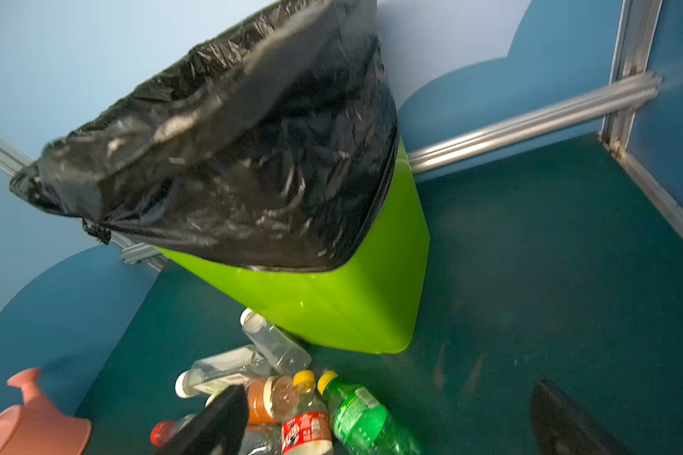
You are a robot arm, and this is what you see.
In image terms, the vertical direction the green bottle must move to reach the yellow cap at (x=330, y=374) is up.
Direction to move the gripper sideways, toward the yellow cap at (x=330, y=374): left.
